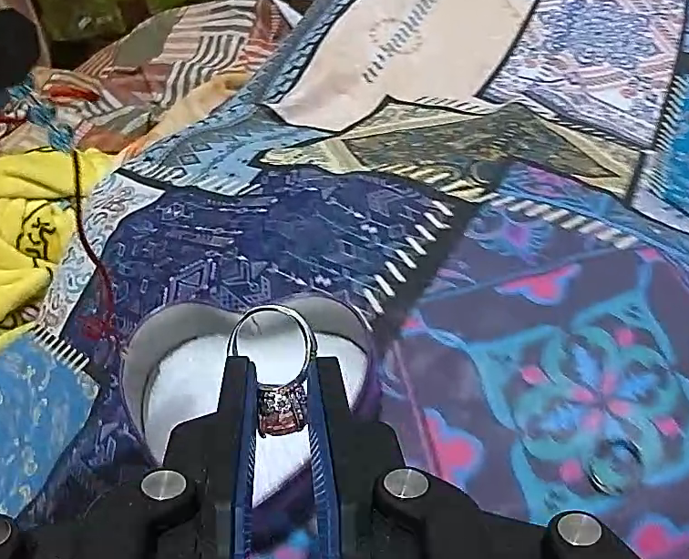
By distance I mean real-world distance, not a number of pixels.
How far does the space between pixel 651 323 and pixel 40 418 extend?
33.8 centimetres

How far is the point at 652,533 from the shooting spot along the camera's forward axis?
173 millimetres

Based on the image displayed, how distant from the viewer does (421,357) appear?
0.238 metres

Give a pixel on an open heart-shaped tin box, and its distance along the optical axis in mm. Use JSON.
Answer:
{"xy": [162, 355], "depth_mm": 231}

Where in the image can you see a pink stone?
(281, 364)

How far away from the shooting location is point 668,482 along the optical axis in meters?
0.181

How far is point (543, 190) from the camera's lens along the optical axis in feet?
0.970

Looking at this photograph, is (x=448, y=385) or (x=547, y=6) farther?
(x=547, y=6)

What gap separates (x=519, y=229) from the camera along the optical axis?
0.274 m

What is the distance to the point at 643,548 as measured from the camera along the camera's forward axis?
17.1cm

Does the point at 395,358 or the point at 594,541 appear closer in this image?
the point at 594,541

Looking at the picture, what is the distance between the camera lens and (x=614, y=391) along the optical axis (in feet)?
0.682

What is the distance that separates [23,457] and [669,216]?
16.44 inches

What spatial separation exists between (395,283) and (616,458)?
12.9 cm

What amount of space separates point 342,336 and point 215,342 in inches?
2.21

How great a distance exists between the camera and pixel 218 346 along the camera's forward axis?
23.2 cm

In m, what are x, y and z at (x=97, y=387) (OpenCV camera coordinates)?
(-0.133, 0.061, 0.282)

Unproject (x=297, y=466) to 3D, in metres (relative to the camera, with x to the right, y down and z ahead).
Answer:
(-0.014, 0.062, 0.180)
